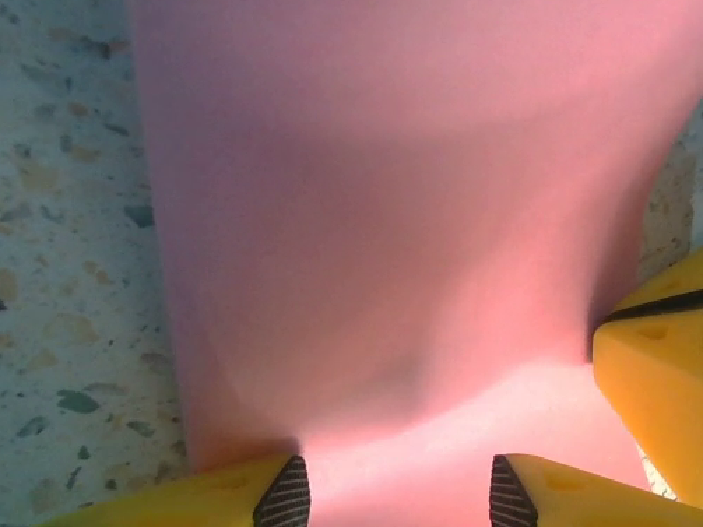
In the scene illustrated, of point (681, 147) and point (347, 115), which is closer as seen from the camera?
point (347, 115)

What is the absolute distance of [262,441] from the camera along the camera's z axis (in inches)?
3.40

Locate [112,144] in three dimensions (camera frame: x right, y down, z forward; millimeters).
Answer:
(-27, -14, 64)

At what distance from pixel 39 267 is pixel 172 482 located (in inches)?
1.33

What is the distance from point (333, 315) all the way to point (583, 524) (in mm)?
44

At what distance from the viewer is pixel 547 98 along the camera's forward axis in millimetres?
85

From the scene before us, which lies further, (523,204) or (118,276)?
(523,204)

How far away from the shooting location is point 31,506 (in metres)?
0.07

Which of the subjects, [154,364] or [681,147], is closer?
[154,364]

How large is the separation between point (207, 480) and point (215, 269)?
30 mm

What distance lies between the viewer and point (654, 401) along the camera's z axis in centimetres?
9.3

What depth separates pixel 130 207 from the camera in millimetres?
67

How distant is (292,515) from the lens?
8.8 centimetres

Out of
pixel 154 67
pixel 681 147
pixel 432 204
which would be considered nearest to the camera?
pixel 154 67

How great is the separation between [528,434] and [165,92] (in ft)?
0.32

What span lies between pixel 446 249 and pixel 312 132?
29 mm

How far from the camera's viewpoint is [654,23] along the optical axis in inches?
3.49

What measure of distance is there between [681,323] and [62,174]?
99 millimetres

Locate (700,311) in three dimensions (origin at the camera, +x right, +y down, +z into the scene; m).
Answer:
(0.064, 0.009, 0.094)

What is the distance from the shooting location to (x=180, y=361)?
7.6 cm

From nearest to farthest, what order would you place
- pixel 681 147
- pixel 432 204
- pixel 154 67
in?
1. pixel 154 67
2. pixel 432 204
3. pixel 681 147

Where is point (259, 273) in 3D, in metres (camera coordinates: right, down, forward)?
(-0.013, 0.001, 0.076)

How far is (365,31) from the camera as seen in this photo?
69mm
